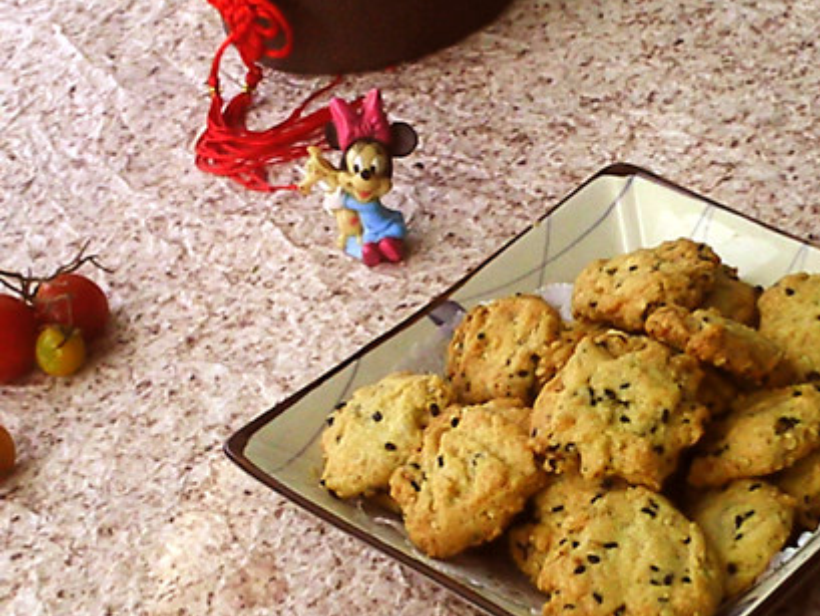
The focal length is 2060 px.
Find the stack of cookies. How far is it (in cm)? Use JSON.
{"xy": [634, 432], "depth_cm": 55.3}
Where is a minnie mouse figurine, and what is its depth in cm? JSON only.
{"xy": [363, 179], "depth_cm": 69.7}
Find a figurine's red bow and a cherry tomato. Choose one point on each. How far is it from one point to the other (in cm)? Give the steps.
Figurine's red bow: at (361, 119), depth ≈ 69.7 cm
Cherry tomato: at (73, 303), depth ≈ 69.7 cm
Offset across the image ≈ 11.6 cm
Depth offset = 69.7 − 69.7 = 0.0 cm
Total distance = √(offset across the image² + depth offset²) = √(11.6² + 0.0²) = 11.6 cm
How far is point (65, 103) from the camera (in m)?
0.83
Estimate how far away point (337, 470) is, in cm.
58.6
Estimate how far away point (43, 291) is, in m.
0.70
